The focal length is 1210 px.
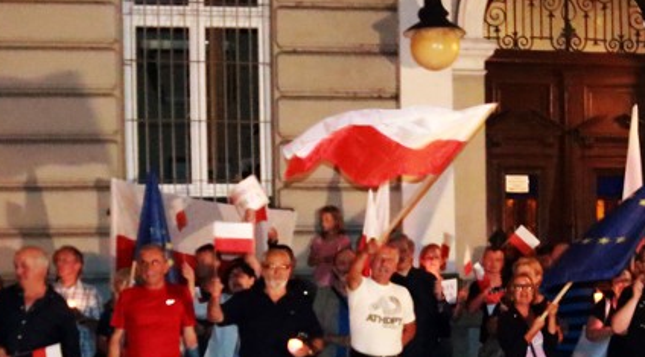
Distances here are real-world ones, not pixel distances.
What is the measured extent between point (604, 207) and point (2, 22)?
6717 millimetres

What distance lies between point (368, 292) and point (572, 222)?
205 inches

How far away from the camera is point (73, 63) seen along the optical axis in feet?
39.3

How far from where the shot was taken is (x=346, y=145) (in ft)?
30.1

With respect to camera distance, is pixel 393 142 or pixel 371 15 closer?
pixel 393 142

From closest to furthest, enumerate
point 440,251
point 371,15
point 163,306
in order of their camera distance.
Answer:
point 163,306
point 440,251
point 371,15

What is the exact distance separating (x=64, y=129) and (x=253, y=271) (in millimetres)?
3872

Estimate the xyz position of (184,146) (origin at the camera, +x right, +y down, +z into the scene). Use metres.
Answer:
(-1.41, -0.33, 12.49)

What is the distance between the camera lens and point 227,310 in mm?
8642

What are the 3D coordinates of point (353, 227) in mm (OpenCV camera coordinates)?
(315, 490, 12135)

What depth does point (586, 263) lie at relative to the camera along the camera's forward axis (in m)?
9.11

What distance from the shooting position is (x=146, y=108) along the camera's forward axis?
12.4m

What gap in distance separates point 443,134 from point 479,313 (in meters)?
2.53

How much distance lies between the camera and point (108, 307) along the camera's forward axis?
9796 millimetres

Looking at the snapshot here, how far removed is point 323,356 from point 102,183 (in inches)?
130

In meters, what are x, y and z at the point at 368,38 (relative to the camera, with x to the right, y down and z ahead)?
(0.47, -1.42, 12.35)

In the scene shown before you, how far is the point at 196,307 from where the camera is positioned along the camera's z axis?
9.96 metres

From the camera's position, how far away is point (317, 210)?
479 inches

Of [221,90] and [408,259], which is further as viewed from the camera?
[221,90]

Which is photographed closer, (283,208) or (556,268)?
(556,268)

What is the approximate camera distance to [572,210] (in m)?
13.3

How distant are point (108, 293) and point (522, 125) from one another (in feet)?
15.9

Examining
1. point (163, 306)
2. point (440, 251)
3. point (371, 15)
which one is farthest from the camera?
point (371, 15)
